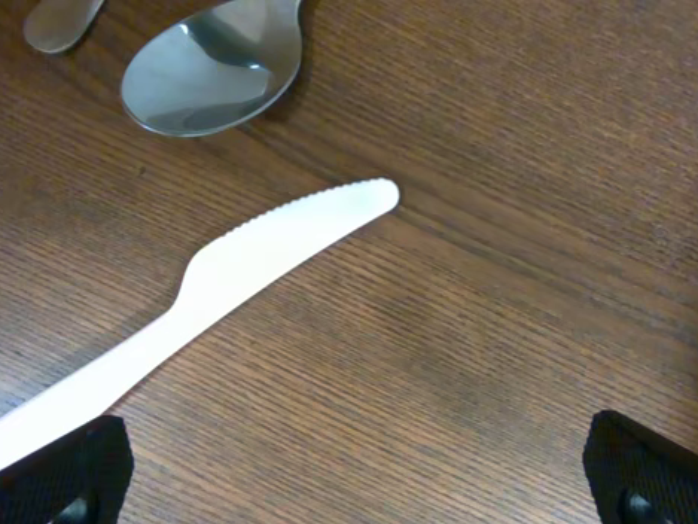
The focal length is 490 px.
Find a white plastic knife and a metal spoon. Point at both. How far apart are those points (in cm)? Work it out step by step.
White plastic knife: at (256, 253), depth ≈ 16.0 cm
Metal spoon: at (209, 73), depth ≈ 15.0 cm
Gap in the image plane ≈ 5.7 cm
Depth gap = 16.0 − 15.0 = 1.0 cm
Total distance = √(gap in the image plane² + depth gap²) = √(5.7² + 1.0²) = 5.8 cm
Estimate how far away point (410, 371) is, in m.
0.160
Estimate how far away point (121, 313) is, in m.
0.162
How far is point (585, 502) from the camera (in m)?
0.157
